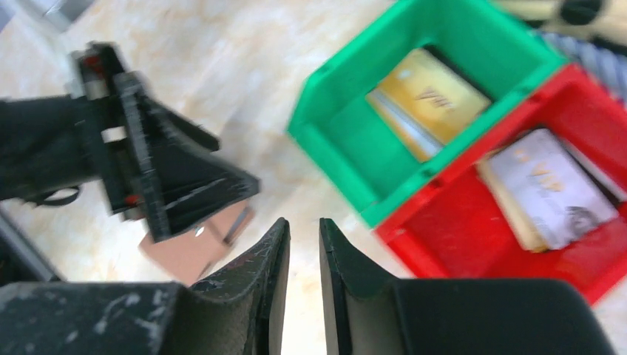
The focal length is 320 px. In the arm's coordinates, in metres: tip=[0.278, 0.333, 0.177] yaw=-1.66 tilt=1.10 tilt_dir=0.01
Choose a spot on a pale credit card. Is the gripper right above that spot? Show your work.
Pale credit card: at (567, 207)
Spot straight below the gripper: (339, 238)
Offset right in the image ≈ 0.185 m
Offset up in the image ≈ 0.023 m
Image right, in the arm's axes = (cos(yaw), sin(yaw)) = (cos(-1.66), sin(-1.66)) = (-0.089, -0.996)
Image up, in the arm's axes = (-sin(yaw), cos(yaw)) = (0.996, -0.089)
Move = offset right × image right + offset up × image up = 0.185 × (-0.089, -0.996) + 0.023 × (0.996, -0.089) = (0.006, -0.186) m
Goal = tip + move = (0.278, 0.333) + (0.006, -0.186) = (0.284, 0.147) m
Distance to move = √(0.006² + (-0.186)²) = 0.186 m
Lined up (within 0.02 m)? 0.186 ≥ 0.02, so no
